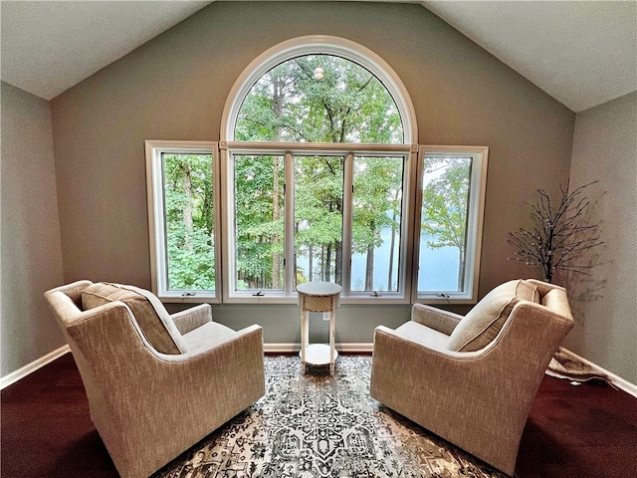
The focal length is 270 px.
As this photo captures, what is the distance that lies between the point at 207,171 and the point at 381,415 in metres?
2.46

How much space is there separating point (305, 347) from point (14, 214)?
8.24 feet

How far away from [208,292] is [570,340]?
3.50 m

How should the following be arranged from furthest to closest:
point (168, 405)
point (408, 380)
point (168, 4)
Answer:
point (168, 4) → point (408, 380) → point (168, 405)

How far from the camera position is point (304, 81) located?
2545 millimetres

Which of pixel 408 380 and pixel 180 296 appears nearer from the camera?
pixel 408 380

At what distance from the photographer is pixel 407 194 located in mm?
2518

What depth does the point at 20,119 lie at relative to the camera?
210 centimetres

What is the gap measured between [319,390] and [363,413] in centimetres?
37

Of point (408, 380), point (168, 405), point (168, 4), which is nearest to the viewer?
point (168, 405)

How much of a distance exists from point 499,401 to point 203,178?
8.93 ft

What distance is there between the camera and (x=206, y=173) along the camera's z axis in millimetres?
2539

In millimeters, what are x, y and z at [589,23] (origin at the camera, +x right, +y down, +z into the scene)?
(1790, -1422, 1764)

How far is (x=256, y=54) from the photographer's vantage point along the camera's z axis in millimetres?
2375

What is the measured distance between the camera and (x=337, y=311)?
2.62m

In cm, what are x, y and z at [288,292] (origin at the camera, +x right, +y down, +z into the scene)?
(-30, 53, 264)

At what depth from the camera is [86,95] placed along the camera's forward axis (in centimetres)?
233

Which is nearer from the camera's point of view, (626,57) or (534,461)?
(534,461)

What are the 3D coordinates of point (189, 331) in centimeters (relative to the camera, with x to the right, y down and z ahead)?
(-99, 70, 204)

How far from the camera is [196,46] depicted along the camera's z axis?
2338 millimetres

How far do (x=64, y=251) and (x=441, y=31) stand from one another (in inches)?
156

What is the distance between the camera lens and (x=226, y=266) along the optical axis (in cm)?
252

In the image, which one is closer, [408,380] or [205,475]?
[205,475]
